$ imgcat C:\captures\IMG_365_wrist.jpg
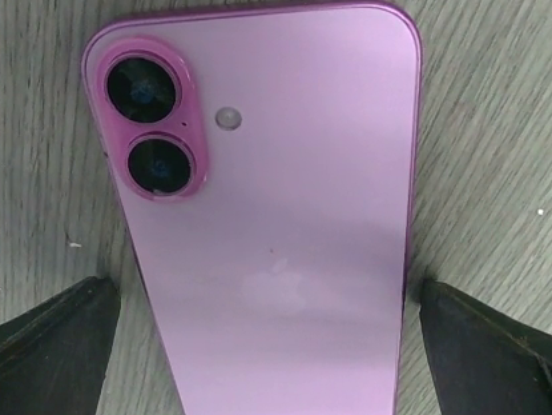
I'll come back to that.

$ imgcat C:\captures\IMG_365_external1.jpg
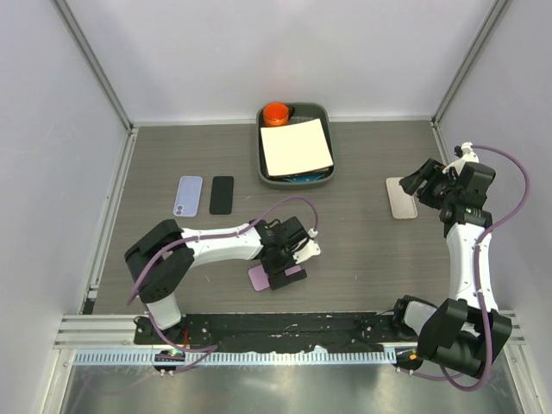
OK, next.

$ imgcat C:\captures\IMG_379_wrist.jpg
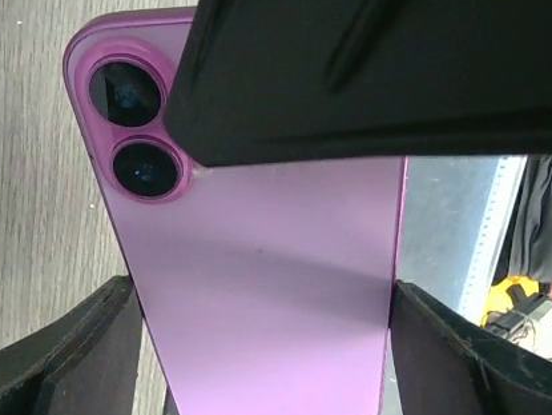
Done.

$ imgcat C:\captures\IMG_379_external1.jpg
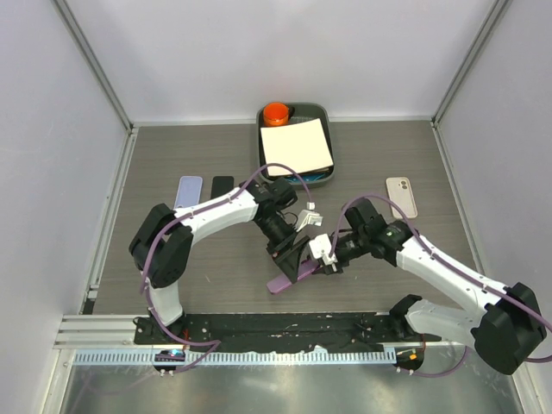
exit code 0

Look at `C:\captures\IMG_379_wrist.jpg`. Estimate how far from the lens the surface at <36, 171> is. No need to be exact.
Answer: 0.20 metres, roughly.
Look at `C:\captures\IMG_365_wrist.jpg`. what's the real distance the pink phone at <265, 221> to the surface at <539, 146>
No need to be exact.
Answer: Looks like 0.07 metres.
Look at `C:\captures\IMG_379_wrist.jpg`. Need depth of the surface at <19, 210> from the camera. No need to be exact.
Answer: Looks like 0.20 metres.
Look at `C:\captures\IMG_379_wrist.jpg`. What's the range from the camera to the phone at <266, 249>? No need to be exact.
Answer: I'd estimate 0.13 metres.
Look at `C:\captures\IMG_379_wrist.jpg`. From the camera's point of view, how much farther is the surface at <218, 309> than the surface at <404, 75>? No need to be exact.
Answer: Roughly 0.08 metres farther from the camera.
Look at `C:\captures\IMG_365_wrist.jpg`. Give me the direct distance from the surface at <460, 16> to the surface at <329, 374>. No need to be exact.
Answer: approx 0.11 metres
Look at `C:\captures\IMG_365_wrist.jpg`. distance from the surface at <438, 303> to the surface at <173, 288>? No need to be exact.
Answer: Best guess: 0.07 metres.
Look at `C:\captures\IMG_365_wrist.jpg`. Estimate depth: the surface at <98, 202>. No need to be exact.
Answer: Roughly 0.14 metres from the viewpoint.
